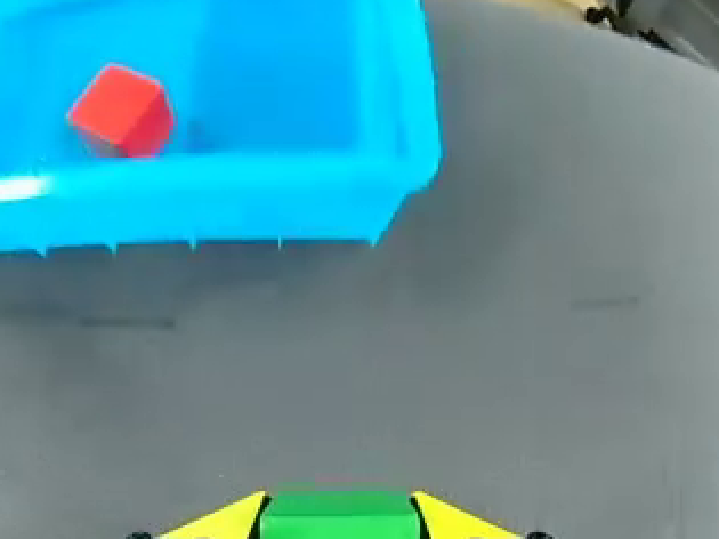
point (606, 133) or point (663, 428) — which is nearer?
point (663, 428)

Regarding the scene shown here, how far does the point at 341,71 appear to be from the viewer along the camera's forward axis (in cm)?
21.2

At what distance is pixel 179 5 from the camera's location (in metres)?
0.21

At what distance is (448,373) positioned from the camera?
184mm

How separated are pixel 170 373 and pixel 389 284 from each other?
9.2 cm

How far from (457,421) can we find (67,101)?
0.750 feet

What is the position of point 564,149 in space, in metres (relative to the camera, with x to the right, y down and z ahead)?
(0.102, -0.062, 0.223)

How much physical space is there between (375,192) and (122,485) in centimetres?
14.1

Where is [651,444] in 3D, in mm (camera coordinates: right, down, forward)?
(140, 79, 188)

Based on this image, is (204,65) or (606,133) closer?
(204,65)

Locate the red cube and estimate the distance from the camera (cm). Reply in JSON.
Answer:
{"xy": [119, 108], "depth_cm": 16.1}

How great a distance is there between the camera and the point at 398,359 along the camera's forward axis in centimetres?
18.3

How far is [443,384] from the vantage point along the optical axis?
7.19 inches

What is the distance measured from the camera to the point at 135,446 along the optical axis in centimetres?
15.9

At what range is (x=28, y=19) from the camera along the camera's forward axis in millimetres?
199

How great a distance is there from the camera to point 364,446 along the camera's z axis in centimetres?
17.2

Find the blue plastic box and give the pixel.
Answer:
(140, 204)
